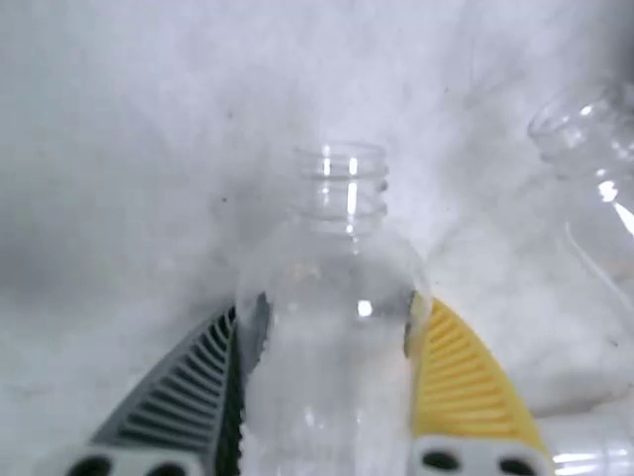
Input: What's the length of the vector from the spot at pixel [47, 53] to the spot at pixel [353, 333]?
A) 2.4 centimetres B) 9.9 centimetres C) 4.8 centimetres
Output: B)
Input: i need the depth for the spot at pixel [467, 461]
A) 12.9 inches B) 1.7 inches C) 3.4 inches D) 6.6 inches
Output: C)
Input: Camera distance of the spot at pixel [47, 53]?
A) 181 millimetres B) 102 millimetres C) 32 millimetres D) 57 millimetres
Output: B)
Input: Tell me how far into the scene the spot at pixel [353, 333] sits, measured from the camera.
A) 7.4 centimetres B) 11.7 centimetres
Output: B)
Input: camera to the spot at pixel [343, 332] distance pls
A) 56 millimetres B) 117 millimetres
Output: B)
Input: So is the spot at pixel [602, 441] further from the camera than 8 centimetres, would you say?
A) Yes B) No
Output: A)
